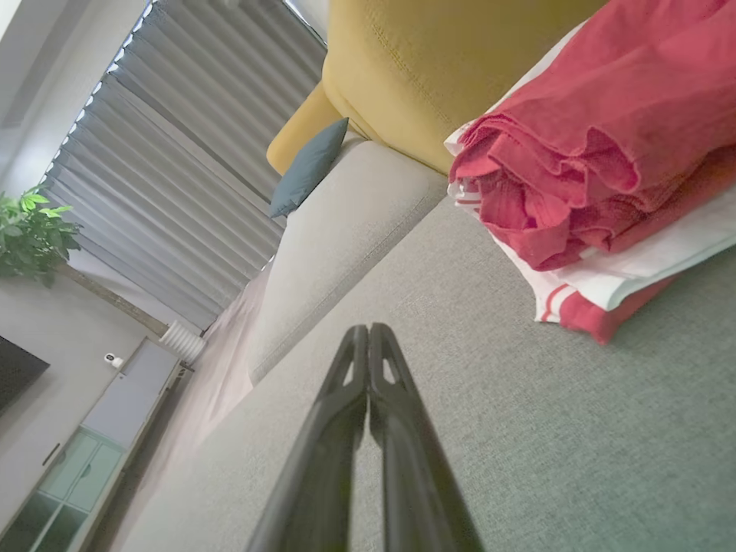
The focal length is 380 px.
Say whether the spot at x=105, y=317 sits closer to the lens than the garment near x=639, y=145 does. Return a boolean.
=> false
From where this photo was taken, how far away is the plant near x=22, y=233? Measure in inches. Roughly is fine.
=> approx. 111 in
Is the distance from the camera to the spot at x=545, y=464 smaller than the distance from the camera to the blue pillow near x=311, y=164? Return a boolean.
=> true
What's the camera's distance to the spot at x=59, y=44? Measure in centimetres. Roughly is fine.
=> approx. 301 cm
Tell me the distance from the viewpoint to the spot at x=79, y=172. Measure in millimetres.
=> approx. 3543 mm
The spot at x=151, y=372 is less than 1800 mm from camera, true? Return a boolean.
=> false
